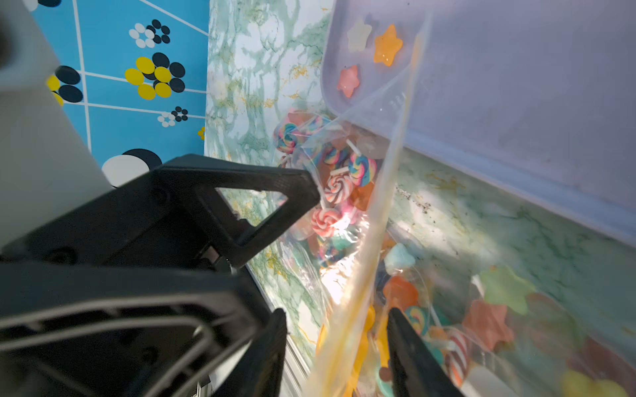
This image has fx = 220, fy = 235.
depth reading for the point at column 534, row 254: 111 mm
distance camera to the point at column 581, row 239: 99 mm
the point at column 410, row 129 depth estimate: 147 mm
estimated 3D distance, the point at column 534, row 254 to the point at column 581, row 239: 18 mm
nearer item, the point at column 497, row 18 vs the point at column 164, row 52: The point at column 497, row 18
